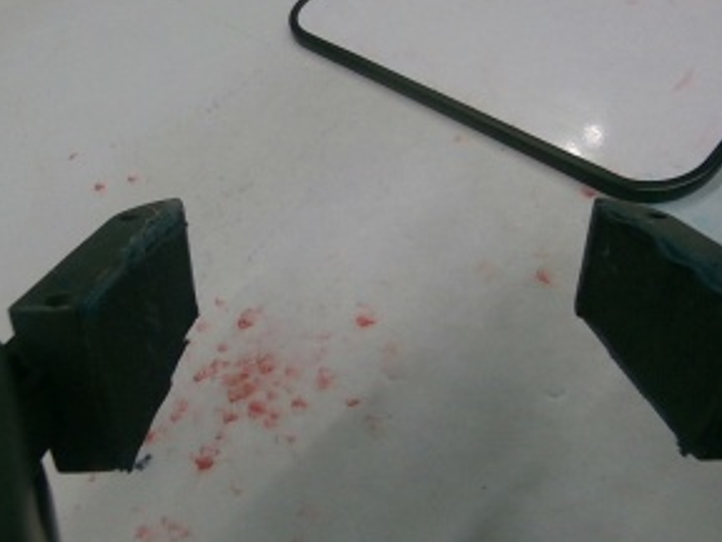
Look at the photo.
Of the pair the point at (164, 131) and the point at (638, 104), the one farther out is the point at (164, 131).
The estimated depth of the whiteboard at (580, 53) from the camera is 167 millimeters.
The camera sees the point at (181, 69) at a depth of 213 millimeters.
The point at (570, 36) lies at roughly 172 millimeters from the camera.
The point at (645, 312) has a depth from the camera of 87 millimeters.
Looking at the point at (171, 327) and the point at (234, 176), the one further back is the point at (234, 176).
